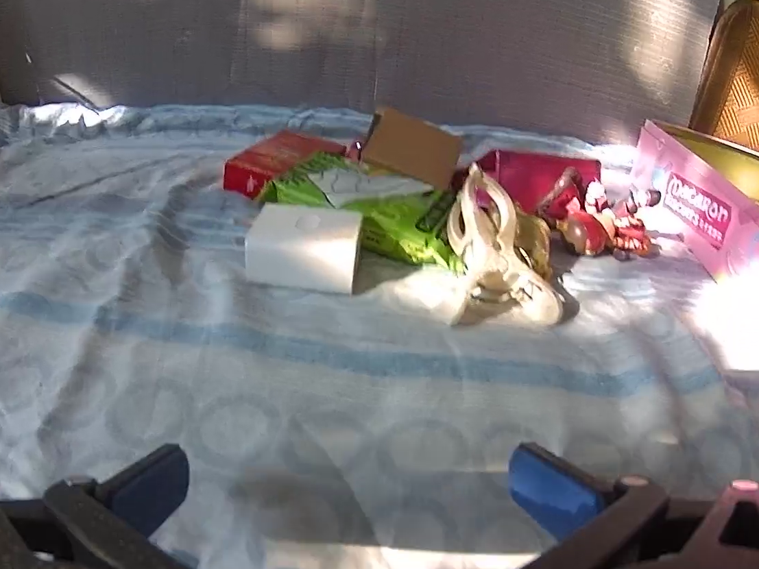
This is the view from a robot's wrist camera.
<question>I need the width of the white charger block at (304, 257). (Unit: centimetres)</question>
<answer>5.6 cm.</answer>
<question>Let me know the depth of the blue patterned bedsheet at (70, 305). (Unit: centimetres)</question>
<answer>22.3 cm.</answer>
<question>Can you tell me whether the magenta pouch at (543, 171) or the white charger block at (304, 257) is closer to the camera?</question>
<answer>The white charger block.</answer>
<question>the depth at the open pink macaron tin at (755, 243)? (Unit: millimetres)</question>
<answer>264 mm.</answer>
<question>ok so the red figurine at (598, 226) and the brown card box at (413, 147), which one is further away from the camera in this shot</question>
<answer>The brown card box.</answer>
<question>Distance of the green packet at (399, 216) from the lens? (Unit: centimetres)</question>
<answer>27.8 cm.</answer>
